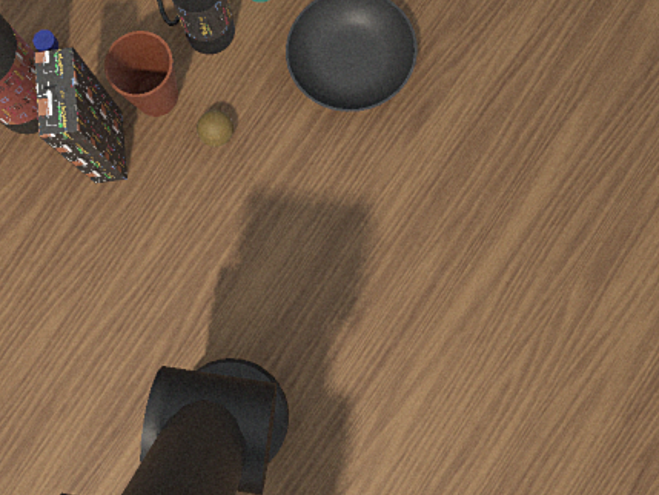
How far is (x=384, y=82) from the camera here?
2.970ft

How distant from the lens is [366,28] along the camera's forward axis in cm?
91.9

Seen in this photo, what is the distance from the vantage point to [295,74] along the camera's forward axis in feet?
2.91

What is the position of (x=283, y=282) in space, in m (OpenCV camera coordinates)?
(-0.053, 0.039, 0.878)

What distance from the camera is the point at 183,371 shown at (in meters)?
0.67

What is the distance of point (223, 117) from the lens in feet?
2.84

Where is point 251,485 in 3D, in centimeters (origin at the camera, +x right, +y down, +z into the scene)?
(-6.4, 19.2, 63.2)

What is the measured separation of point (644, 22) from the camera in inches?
36.66

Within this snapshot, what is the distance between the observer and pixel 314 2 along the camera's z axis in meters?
0.89

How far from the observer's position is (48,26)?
918mm

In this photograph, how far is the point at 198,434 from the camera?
0.56 m

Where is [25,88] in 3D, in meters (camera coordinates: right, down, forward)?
(-0.329, -0.172, 0.796)
